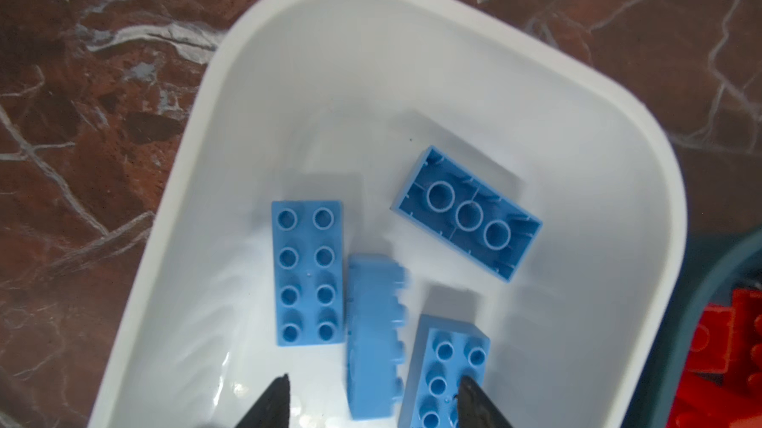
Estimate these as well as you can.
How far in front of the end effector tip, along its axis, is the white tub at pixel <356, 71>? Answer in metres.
Something like 0.076 m.
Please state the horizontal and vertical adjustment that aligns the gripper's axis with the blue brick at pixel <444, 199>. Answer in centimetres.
Go 3.5 cm right and 4.0 cm up.
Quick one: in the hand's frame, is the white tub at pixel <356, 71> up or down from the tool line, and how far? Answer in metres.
Shift 0.090 m up.
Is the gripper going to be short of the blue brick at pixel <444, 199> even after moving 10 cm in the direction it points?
no
